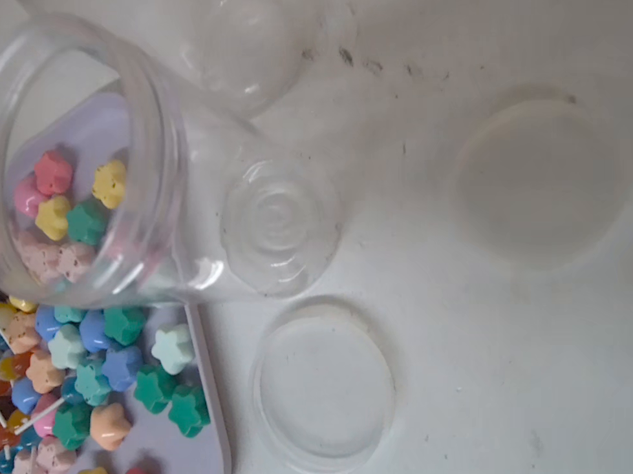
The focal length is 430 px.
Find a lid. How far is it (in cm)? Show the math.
Pixel: (323, 381)
Edge pixels: (259, 414), (388, 366)
Apparent size = sqrt((388 - 259)^2 + (414 - 366)^2) = 138 px
Physical size ≈ 6.7 cm
Depth = focal length * physical size / apparent size = 430 * 6.7 / 138 = 20.9 cm
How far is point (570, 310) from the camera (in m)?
0.160
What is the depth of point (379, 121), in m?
0.189
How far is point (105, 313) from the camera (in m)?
0.233
